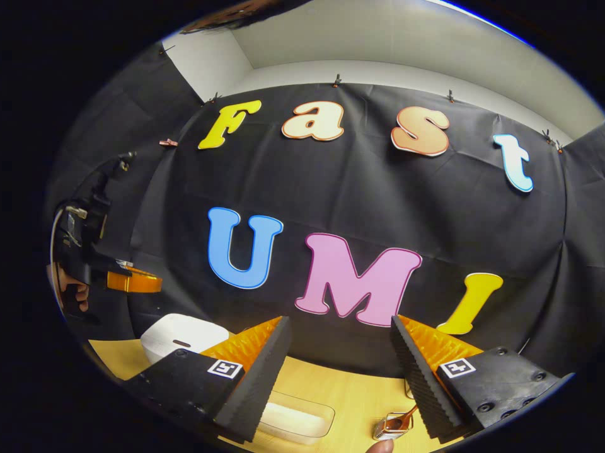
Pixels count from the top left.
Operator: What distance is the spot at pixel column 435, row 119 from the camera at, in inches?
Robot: 21.6
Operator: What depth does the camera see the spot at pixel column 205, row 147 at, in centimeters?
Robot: 76.0
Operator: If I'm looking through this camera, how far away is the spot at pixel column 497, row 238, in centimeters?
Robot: 42.0
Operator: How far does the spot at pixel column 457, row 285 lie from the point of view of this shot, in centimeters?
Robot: 46.6
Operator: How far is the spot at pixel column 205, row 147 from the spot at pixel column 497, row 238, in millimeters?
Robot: 1199
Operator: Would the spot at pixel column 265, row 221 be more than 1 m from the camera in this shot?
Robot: no
